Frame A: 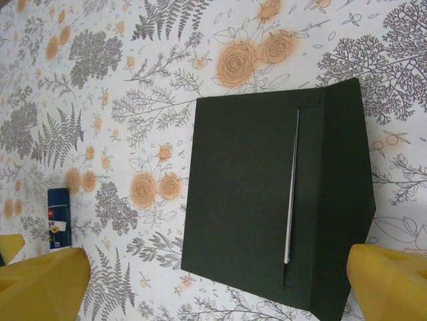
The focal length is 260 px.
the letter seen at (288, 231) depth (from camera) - 20.9 centimetres.
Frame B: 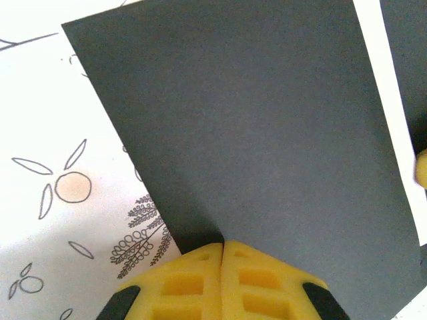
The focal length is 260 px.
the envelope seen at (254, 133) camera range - 9.5 centimetres.
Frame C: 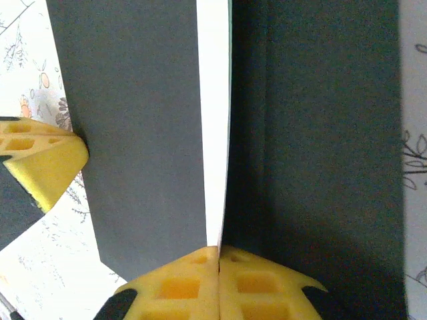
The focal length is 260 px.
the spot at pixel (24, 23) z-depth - 15.1 centimetres.
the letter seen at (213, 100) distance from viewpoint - 8.3 centimetres.
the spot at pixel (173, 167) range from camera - 10.7 centimetres.
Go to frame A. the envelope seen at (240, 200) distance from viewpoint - 23.6 centimetres.
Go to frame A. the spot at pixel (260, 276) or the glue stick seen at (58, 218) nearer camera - The spot at pixel (260, 276).
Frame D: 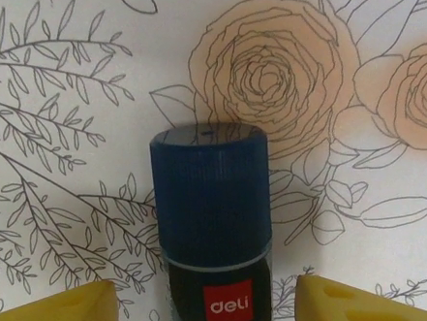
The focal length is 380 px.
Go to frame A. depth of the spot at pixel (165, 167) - 28.8 centimetres.
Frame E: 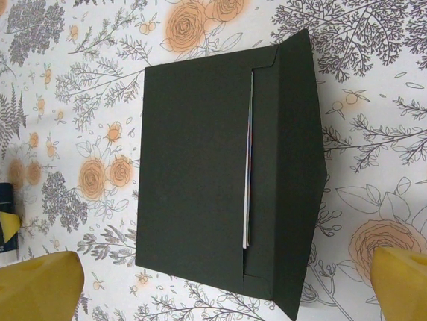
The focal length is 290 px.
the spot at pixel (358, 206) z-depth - 17.1 centimetres.
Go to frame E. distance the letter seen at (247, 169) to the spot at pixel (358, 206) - 7.4 centimetres.
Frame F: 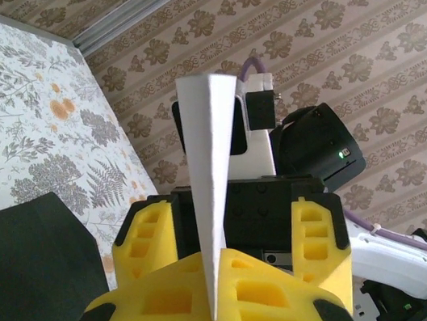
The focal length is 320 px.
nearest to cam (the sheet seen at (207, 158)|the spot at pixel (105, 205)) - The sheet seen at (207, 158).
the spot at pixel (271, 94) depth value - 17.3 centimetres.
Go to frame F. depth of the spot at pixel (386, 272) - 35.8 centimetres.
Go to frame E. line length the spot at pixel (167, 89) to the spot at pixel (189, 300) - 17.1 centimetres.
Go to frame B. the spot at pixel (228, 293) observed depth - 6.0 centimetres.
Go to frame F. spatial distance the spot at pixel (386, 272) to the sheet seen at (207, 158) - 37.7 centimetres.
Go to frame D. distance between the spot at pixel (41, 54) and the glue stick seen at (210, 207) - 5.4 centimetres.
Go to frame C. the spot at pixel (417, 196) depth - 6.2 centimetres.
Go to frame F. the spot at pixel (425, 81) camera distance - 72.8 centimetres.
